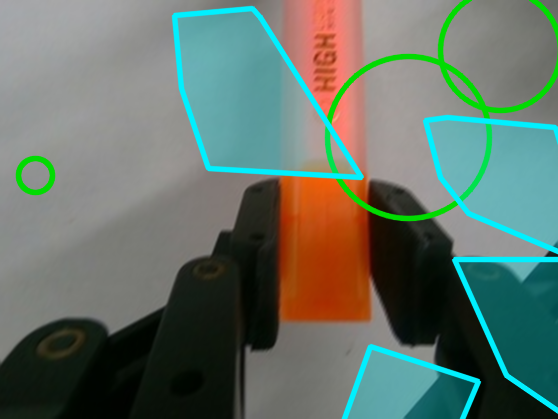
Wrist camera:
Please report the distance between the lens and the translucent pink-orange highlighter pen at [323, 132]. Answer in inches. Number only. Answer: 3.7
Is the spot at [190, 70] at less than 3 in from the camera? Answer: no
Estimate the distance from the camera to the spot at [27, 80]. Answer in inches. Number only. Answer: 5.1
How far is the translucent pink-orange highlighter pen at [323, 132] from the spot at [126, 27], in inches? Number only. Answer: 3.7
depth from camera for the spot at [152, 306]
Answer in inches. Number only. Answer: 5.2
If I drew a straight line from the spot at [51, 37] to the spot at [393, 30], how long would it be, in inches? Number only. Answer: 5.5
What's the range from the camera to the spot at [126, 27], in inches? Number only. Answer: 5.5
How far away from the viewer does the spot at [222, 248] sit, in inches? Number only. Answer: 3.2
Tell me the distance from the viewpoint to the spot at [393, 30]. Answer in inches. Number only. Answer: 6.8
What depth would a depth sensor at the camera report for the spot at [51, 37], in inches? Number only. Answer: 5.2
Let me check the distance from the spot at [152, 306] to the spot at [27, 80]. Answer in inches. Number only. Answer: 3.4
